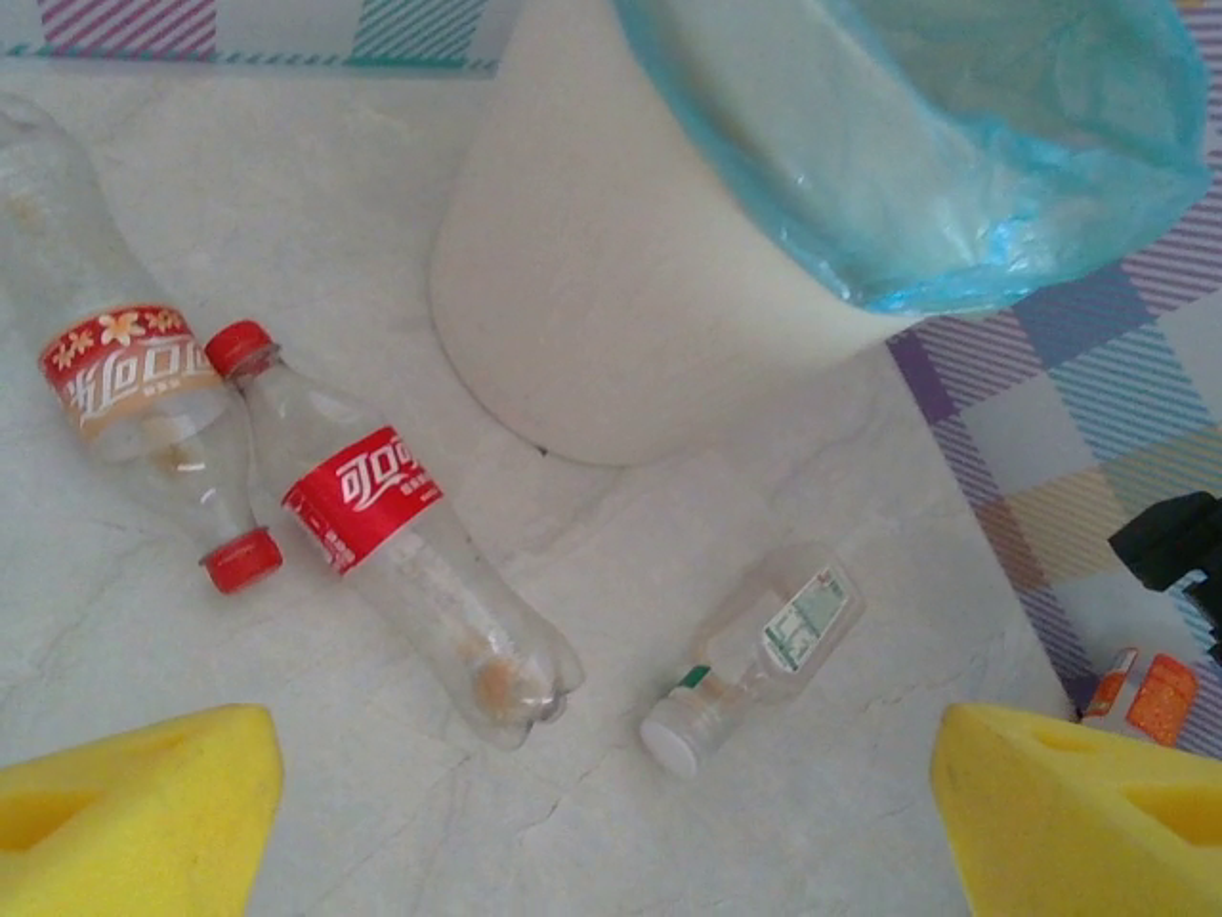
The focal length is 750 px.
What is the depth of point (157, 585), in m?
0.342
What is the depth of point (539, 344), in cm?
37.6
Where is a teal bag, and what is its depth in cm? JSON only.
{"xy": [944, 153], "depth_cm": 21.0}
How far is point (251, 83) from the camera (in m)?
0.459
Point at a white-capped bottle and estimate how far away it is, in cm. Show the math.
Location: (753, 658)
Edge pixels: (659, 760), (835, 564)
Apparent size = √((835 − 659)² + (760 − 564)²) = 263 px
True size ≈ 15.9 cm
Depth = focal length × true size ÷ apparent size = 750 × 15.9 ÷ 263 = 45.3 cm
